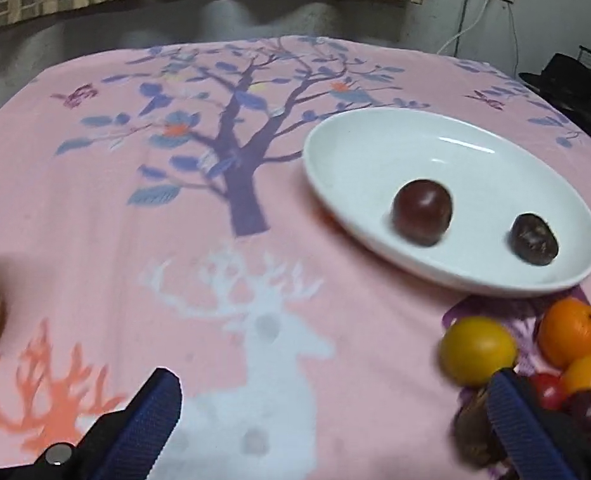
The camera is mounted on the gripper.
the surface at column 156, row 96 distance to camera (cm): 43.5
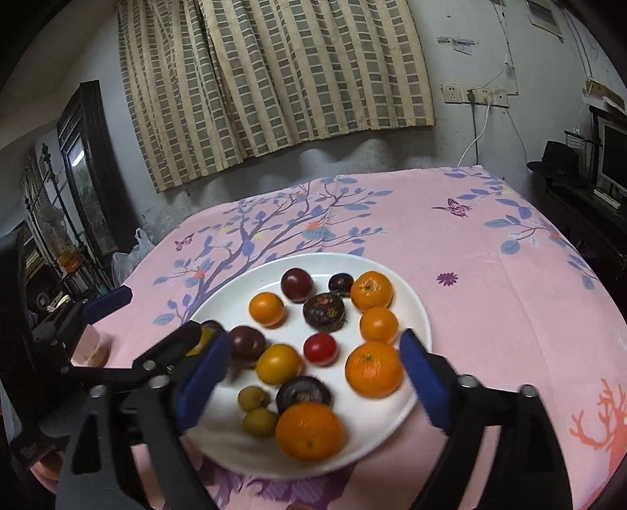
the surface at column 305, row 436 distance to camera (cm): 11.8
